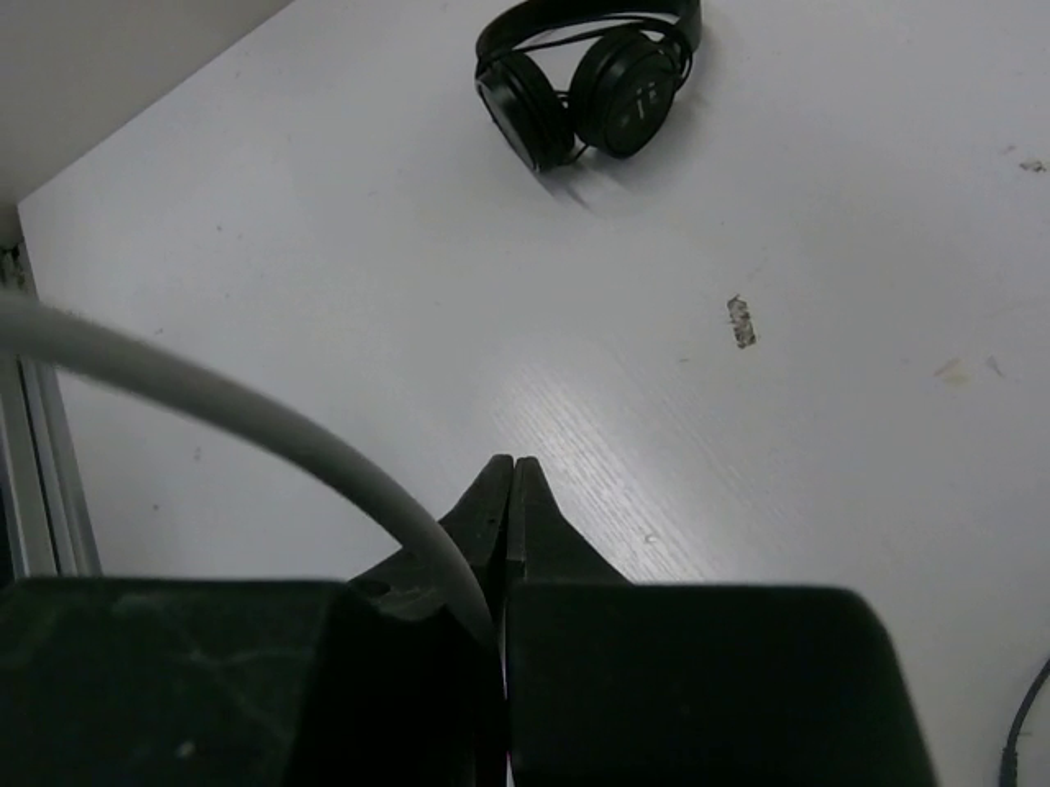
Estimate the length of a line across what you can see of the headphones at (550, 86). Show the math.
Physical size ≈ 12.5 cm
Edge pixels: (476, 86), (681, 86)
Size in the image = 681 − 476 = 205 px
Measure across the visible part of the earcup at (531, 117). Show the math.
Physical size ≈ 7.0 cm
Edge pixels: (497, 61), (559, 163)
Size in the image = √((559 − 497)² + (163 − 61)²) = 119 px
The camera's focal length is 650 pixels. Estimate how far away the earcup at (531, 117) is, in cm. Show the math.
Depth = focal length × physical size ÷ size in the image = 650 × 7.0 ÷ 119 = 38.2 cm
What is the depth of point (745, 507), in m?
0.30
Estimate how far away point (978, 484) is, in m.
0.27
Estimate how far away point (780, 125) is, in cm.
38.2
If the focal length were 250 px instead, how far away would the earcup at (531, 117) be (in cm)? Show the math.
Depth = focal length × physical size ÷ size in the image = 250 × 7.0 ÷ 119 = 14.7 cm
